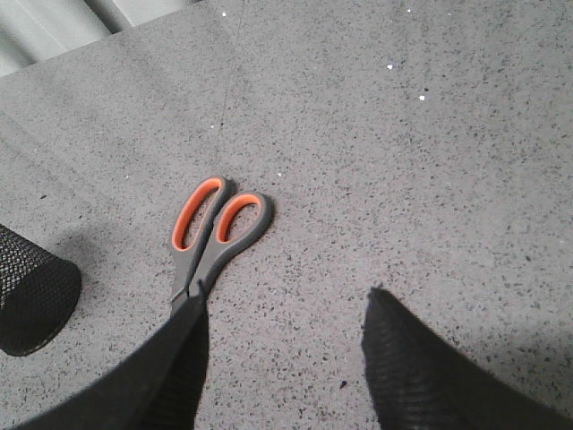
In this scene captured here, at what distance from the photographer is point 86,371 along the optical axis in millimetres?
306

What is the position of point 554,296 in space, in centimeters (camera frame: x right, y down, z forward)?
(13.1, 4.5, 21.9)

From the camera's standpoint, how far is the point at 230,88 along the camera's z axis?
431 millimetres

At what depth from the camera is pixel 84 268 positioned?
36.5cm

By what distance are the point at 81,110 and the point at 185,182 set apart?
0.231 metres

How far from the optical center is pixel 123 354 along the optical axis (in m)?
0.302

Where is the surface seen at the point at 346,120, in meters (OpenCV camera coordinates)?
(0.044, -0.067, 0.344)

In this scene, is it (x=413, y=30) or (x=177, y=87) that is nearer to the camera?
(x=413, y=30)

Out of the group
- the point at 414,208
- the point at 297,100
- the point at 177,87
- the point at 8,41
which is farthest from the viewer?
the point at 8,41

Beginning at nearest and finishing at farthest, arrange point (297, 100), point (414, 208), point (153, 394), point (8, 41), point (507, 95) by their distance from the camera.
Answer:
point (153, 394), point (414, 208), point (507, 95), point (297, 100), point (8, 41)

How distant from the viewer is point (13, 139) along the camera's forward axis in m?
0.548

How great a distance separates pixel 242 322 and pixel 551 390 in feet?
0.556

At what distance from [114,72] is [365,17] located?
0.318 m

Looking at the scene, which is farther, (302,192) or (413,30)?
(413,30)

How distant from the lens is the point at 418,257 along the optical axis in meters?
0.258

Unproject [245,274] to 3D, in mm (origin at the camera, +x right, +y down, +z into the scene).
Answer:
(-30, 47, 300)

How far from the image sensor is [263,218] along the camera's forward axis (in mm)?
310

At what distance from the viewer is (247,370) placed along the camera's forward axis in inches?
10.26

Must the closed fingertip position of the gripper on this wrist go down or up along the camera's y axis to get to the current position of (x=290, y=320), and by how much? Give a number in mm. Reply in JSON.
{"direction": "down", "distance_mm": 38}

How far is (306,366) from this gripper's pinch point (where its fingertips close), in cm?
14.3

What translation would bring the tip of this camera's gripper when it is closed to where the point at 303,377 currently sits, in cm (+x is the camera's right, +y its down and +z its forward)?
(0.7, 6.4, 12.8)

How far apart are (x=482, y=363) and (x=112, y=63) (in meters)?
0.534

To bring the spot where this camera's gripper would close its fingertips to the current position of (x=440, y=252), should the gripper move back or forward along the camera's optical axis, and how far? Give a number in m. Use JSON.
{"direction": "forward", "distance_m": 0.137}

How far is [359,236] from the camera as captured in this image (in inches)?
11.08

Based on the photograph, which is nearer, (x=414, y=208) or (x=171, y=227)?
(x=414, y=208)

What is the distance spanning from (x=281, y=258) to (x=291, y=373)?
0.075 meters

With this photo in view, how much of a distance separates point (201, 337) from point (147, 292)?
0.793ft
